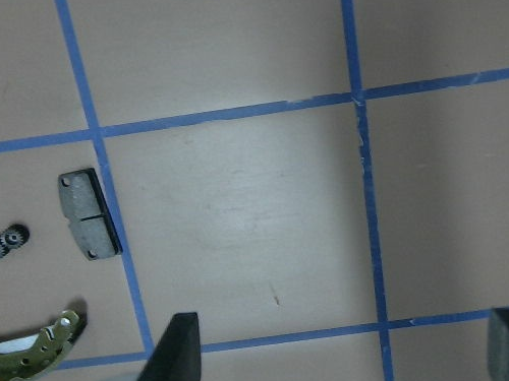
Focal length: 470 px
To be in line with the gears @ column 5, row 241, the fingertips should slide 29.6 cm left.
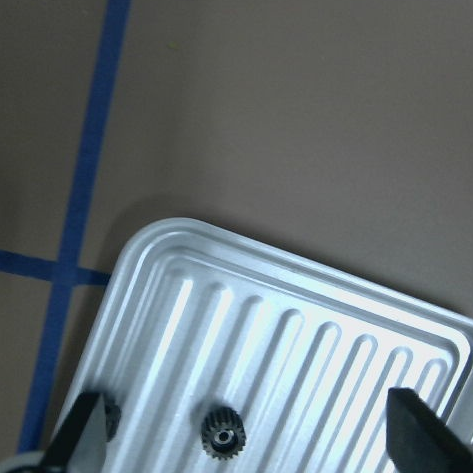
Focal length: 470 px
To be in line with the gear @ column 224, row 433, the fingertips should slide 0.4 cm left.
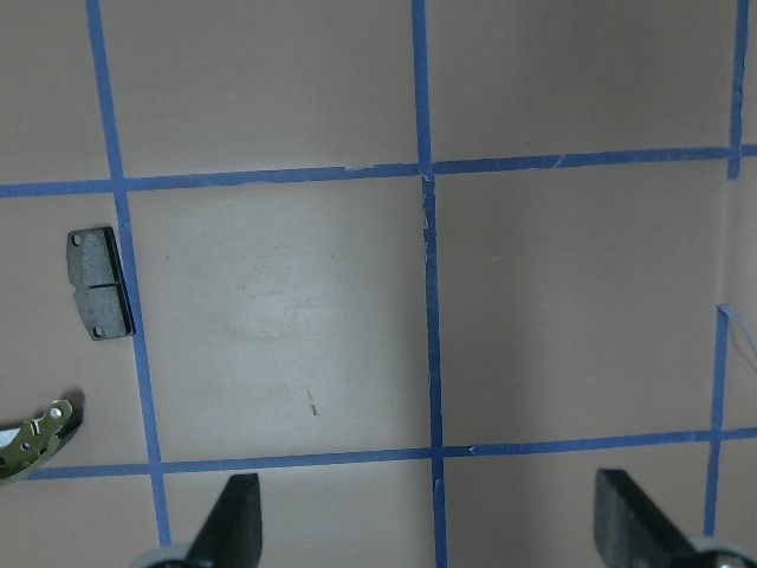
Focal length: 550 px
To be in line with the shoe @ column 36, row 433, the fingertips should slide 29.4 cm left.
